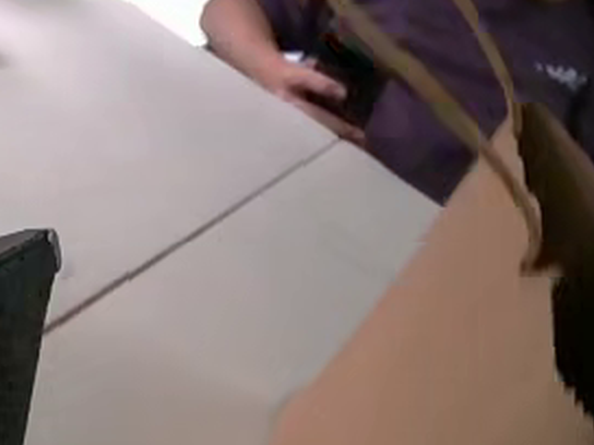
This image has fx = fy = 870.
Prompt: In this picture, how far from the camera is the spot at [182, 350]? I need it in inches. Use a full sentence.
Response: Along the camera's viewing axis, the spot at [182, 350] is 13.9 in out.

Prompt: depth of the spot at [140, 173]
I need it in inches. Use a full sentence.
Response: In this image, the depth of the spot at [140, 173] is roughly 18.4 in.

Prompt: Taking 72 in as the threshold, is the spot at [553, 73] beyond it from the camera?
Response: No.

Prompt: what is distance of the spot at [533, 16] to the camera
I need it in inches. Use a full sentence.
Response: From the lens, the spot at [533, 16] is about 43.4 in away.

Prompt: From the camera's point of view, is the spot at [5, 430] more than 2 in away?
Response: Yes.

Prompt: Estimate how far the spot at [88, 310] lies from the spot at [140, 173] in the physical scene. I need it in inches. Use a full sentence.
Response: The spot at [140, 173] and the spot at [88, 310] are 5.5 in apart.

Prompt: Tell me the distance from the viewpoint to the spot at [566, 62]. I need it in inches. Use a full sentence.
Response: From the viewpoint of this photo, the spot at [566, 62] is 42.5 in away.

